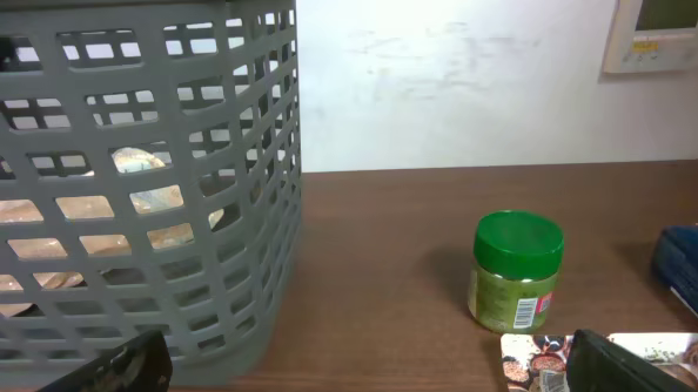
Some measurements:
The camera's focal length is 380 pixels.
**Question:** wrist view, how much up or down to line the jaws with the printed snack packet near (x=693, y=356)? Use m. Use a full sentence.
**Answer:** Looking through the wrist camera, the vertical separation between the gripper's forward line and the printed snack packet near (x=693, y=356) is 0.102 m down.

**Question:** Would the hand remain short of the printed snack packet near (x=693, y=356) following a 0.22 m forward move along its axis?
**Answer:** No.

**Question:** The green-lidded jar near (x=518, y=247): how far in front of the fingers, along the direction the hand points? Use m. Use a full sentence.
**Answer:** The fingertips would draw level with the green-lidded jar near (x=518, y=247) after a forward move of 0.169 m.

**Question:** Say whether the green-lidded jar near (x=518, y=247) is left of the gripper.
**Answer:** No.

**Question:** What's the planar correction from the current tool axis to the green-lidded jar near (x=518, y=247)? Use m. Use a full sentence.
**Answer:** The alignment correction needed for the green-lidded jar near (x=518, y=247) in the gripper's frame is 0.105 m to the right and 0.068 m down.

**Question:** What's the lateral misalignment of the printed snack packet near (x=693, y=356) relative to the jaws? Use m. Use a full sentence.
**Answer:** Taken left-right from the claw, the printed snack packet near (x=693, y=356) is located 0.191 m to the right.

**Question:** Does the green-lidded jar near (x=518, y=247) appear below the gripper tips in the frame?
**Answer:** No.

